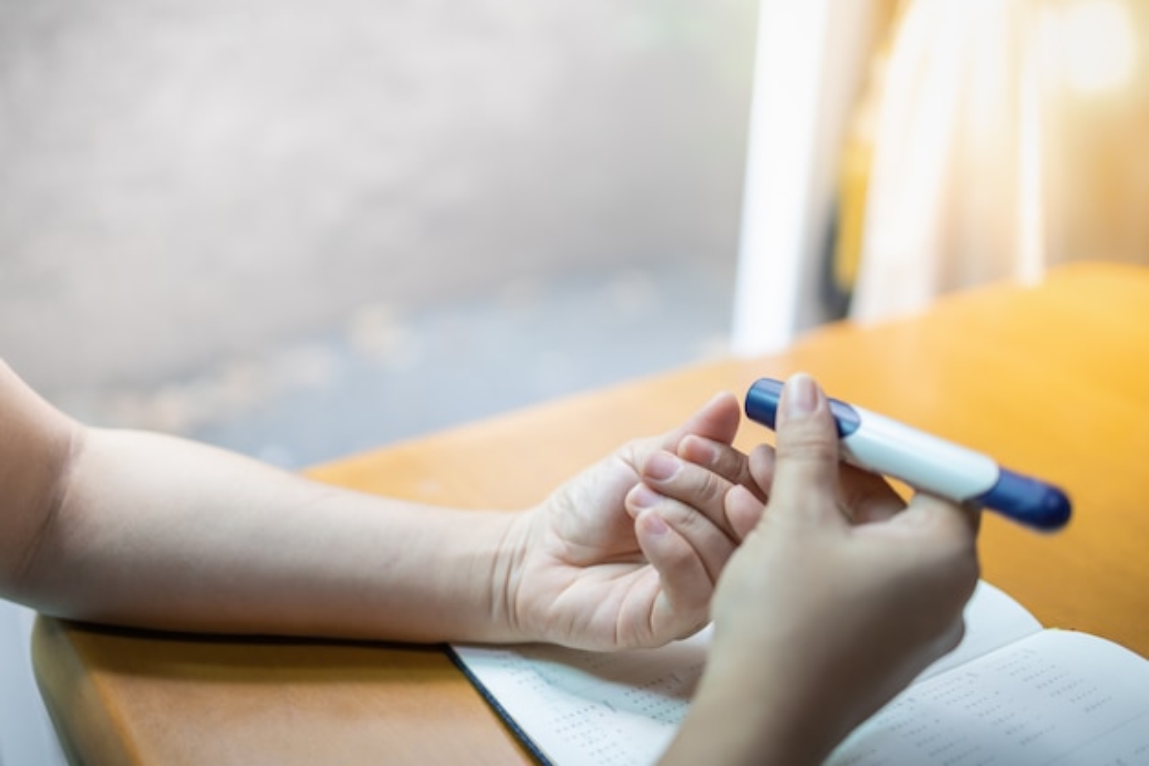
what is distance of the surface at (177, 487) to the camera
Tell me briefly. 0.642 m or so.
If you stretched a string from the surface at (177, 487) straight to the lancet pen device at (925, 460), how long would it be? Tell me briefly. Approximately 0.290 m.
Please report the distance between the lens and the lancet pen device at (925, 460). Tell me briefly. Estimated at 0.540 m.
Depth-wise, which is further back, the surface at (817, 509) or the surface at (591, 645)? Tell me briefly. The surface at (591, 645), I'd say.
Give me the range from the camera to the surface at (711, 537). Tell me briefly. Roughly 0.591 m from the viewpoint.
